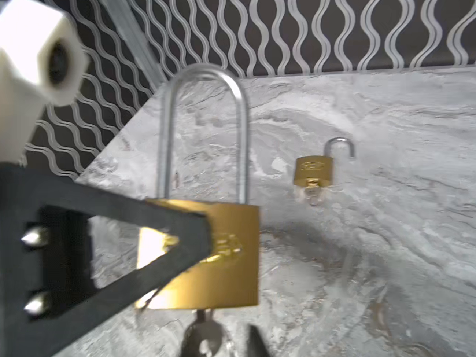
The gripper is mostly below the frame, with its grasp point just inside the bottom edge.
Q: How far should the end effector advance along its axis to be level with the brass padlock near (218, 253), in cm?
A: ~2.8 centimetres
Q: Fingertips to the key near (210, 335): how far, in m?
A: ~0.016 metres
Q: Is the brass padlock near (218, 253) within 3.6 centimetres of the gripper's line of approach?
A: yes
